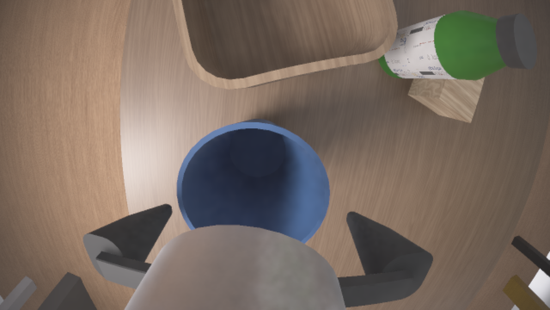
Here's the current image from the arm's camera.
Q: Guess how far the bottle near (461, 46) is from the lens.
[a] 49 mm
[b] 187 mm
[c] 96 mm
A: c
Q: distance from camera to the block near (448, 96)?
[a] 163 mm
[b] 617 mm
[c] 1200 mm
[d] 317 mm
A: a
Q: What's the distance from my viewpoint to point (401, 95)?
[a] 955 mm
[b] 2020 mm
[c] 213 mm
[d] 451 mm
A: c
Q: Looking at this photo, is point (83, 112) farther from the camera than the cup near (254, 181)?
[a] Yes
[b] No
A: a
